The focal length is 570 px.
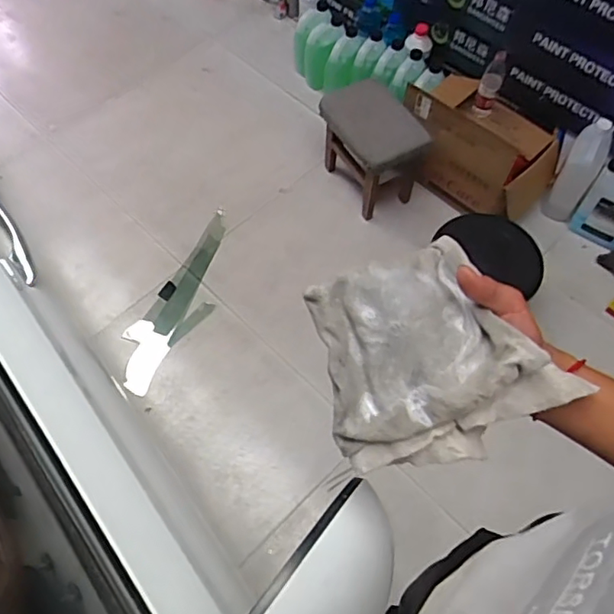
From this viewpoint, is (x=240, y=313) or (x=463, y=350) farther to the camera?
(x=240, y=313)

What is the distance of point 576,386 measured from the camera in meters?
0.458

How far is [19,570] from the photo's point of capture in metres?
0.763

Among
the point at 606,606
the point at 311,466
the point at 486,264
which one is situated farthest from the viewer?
the point at 486,264

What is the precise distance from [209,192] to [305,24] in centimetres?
68.1

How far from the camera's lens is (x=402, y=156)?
1.664m

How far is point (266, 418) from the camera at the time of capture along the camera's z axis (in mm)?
1581

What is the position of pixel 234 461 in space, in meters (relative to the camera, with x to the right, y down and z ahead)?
(-0.197, 0.418, 1.524)

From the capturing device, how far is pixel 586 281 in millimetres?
1767

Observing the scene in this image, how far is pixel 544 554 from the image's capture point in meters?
0.354

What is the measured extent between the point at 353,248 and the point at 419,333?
4.751ft

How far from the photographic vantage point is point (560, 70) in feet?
5.608

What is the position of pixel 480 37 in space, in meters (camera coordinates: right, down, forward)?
(0.547, -0.847, 1.828)

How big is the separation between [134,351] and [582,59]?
59.30 inches

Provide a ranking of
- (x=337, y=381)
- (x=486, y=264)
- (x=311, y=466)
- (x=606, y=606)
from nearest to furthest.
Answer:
(x=606, y=606), (x=337, y=381), (x=311, y=466), (x=486, y=264)

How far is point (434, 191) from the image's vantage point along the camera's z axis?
185.3cm

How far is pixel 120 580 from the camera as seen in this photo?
585 mm

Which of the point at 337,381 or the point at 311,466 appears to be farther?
the point at 311,466

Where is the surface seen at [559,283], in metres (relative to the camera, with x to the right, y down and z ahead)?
(0.779, -0.071, 1.767)

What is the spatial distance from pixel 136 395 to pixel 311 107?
4.081ft

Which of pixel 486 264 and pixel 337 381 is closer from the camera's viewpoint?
pixel 337 381

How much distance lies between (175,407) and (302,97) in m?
1.275

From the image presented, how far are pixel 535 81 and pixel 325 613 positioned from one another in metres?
1.773
